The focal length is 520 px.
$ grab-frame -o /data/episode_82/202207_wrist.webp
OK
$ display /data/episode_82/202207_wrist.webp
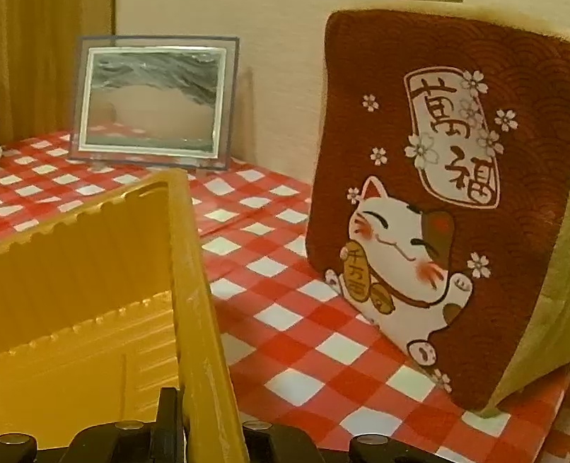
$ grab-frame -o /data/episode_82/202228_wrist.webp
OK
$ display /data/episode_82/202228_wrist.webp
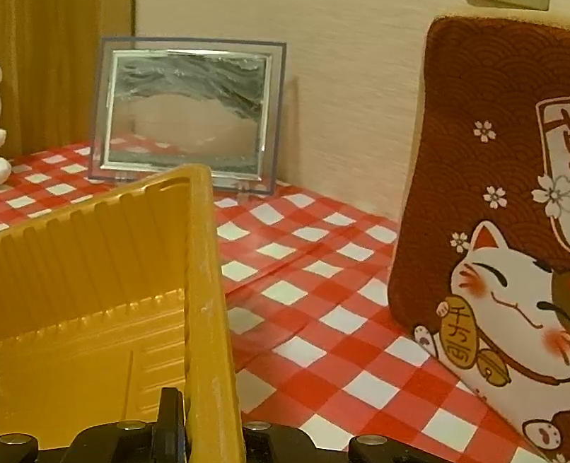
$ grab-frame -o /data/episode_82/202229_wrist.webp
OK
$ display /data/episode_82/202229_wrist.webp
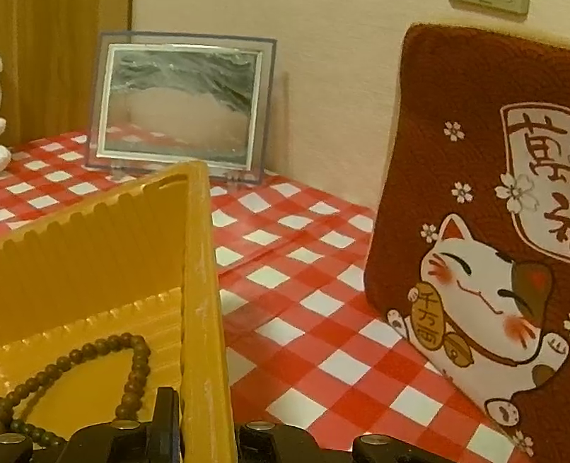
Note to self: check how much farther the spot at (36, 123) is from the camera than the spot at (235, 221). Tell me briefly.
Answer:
The spot at (36, 123) is farther by 183 mm.
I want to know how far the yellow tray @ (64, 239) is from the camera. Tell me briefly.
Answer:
259 mm, roughly.
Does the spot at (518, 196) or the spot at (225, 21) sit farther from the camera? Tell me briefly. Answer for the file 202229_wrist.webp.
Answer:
The more distant is the spot at (225, 21).
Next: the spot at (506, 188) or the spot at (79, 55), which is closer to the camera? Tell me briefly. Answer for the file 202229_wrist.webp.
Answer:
The spot at (506, 188) is closest.
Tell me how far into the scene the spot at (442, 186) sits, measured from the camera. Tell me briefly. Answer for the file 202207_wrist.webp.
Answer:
Looks like 323 mm.
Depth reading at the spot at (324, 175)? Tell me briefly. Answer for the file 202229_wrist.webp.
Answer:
Roughly 645 mm.
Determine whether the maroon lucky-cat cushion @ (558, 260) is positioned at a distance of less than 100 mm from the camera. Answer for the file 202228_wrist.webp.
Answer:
No.
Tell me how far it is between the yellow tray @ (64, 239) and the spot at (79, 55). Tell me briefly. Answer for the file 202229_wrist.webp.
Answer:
Roughly 590 mm in a straight line.
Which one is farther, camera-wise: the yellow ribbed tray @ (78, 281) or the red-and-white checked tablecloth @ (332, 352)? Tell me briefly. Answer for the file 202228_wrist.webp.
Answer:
Probably the red-and-white checked tablecloth.
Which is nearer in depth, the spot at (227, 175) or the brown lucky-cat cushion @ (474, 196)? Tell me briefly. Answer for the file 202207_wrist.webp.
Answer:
The brown lucky-cat cushion @ (474, 196), it seems.
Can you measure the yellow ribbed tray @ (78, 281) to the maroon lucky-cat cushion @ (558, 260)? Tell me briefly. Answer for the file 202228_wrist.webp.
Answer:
Roughly 257 mm.
